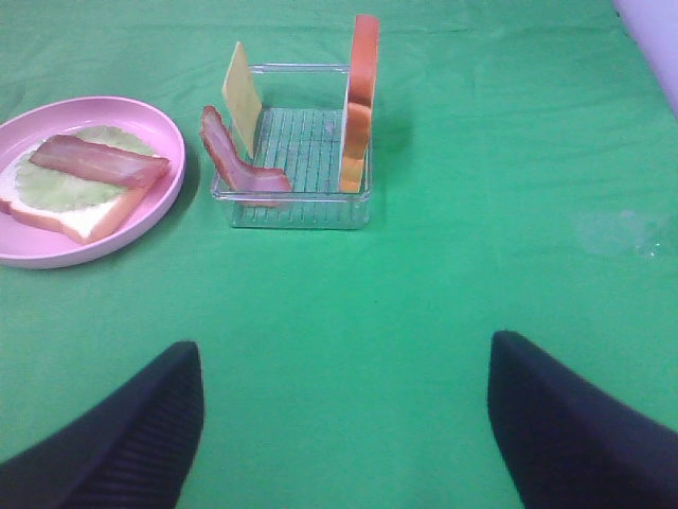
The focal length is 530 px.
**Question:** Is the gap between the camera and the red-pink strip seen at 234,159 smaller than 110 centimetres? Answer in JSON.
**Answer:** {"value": true}

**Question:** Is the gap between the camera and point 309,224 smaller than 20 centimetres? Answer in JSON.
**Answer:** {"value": false}

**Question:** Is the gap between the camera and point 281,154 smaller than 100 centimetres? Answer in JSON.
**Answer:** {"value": true}

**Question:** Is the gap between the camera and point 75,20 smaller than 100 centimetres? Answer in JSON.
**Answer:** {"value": true}

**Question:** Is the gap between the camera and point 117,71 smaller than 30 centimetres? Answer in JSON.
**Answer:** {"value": false}

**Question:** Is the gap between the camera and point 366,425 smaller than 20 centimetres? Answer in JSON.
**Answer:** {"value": false}

